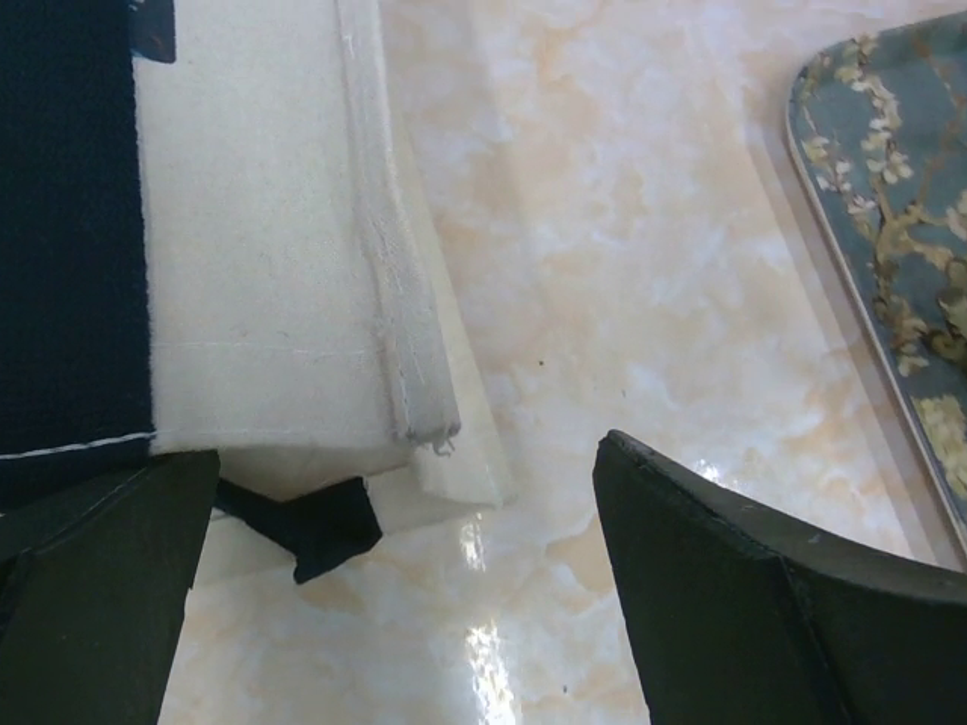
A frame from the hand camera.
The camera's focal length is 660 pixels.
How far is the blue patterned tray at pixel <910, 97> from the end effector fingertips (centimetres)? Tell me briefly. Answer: 32.8 cm, roughly.
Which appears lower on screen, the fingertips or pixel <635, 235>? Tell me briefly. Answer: The fingertips are lower in the frame.
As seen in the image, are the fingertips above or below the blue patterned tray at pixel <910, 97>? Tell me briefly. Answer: In the image, the fingertips are below the blue patterned tray at pixel <910, 97>.
